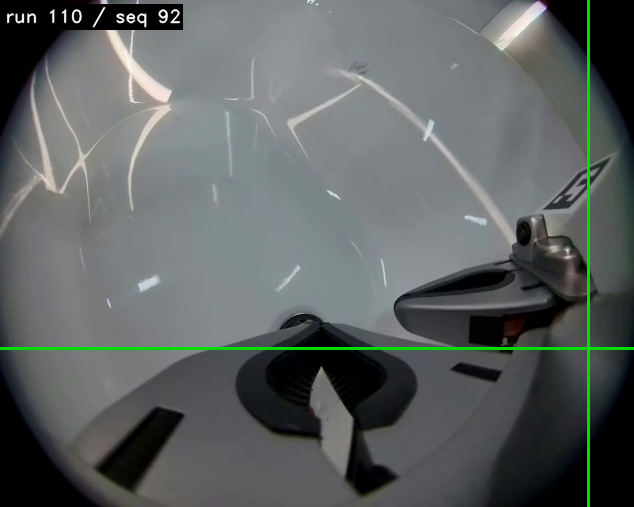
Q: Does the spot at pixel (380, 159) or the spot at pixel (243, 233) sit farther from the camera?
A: The spot at pixel (380, 159)
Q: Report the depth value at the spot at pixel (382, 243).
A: 234 millimeters
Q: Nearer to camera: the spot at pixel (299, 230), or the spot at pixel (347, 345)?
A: The spot at pixel (347, 345)
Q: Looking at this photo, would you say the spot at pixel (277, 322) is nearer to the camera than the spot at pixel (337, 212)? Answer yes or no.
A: Yes
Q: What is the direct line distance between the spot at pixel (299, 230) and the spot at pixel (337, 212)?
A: 83 millimeters
